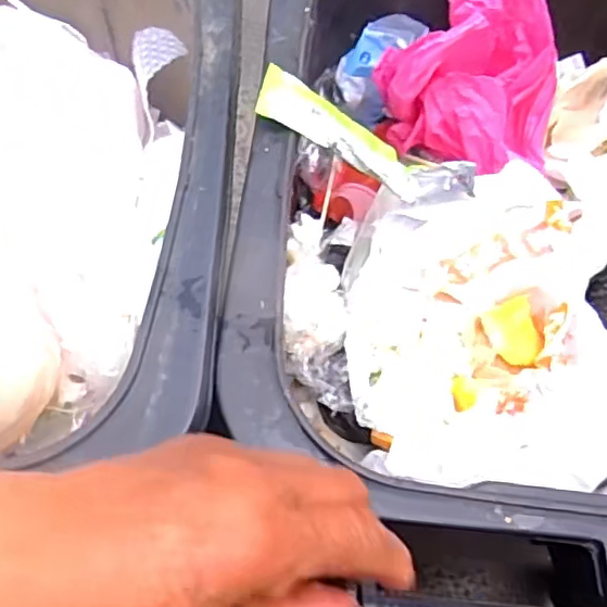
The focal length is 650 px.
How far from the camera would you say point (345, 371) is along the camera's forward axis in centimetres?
54.8

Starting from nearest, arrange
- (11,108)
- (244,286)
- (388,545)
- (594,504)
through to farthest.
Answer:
1. (388,545)
2. (594,504)
3. (244,286)
4. (11,108)

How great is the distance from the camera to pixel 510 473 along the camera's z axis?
1.577ft

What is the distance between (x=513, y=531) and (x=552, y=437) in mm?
134

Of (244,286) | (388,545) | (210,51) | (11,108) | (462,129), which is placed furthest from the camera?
(11,108)

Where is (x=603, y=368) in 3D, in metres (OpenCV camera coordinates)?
(0.239, 0.051, 0.535)

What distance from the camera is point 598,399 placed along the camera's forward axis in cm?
52.2

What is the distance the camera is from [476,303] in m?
0.569

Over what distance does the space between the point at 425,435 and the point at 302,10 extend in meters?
0.381

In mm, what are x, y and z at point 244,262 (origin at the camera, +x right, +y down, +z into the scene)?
(-42, -30, 458)

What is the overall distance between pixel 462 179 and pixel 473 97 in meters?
0.079

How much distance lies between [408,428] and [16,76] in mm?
524

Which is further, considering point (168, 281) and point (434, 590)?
point (434, 590)

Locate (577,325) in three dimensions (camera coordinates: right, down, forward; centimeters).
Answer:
(22.9, 1.7, 55.8)

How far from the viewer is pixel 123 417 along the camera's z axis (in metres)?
0.369

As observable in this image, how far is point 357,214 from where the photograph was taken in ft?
2.150

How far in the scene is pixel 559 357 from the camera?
55.1 cm

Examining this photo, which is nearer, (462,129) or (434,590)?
(462,129)

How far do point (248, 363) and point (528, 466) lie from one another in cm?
22.2

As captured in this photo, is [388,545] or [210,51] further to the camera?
[210,51]

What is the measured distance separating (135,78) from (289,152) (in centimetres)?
28.6

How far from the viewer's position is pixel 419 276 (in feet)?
1.902

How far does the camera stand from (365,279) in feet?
1.907
